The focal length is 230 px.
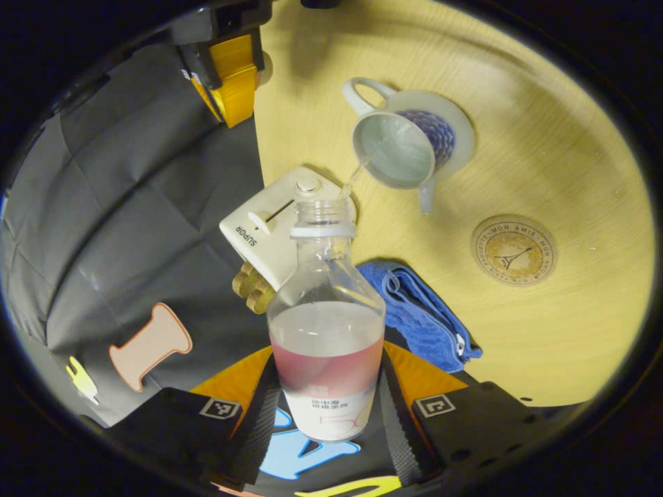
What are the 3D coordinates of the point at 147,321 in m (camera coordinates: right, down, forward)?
(-0.448, 0.200, 0.371)

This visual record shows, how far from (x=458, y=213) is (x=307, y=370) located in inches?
8.47

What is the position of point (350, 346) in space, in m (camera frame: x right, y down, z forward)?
(0.008, 0.047, 0.086)

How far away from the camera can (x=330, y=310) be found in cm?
9.0

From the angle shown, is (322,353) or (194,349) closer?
(322,353)

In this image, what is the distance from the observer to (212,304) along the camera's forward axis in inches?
17.63

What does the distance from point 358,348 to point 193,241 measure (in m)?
0.51

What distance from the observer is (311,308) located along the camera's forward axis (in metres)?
0.09

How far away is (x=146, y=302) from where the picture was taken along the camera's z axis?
380 millimetres

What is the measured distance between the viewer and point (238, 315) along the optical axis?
0.48 m

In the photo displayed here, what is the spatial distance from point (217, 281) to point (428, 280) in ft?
1.43

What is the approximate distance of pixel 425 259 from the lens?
0.960 ft

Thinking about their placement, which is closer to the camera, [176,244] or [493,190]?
[493,190]

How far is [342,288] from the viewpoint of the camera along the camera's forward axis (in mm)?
96

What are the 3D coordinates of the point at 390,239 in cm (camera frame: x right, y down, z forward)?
(8.9, -1.6, 32.4)

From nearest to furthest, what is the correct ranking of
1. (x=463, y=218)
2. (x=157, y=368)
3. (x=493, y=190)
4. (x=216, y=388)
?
1. (x=216, y=388)
2. (x=493, y=190)
3. (x=463, y=218)
4. (x=157, y=368)

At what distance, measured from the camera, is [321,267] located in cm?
9.9

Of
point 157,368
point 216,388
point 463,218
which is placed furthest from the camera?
point 157,368

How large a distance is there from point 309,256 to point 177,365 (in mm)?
581

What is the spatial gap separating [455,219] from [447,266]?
8.4cm

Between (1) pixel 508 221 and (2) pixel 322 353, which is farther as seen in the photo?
(1) pixel 508 221

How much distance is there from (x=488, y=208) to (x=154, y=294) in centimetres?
63.9

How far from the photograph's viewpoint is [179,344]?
39.2 cm
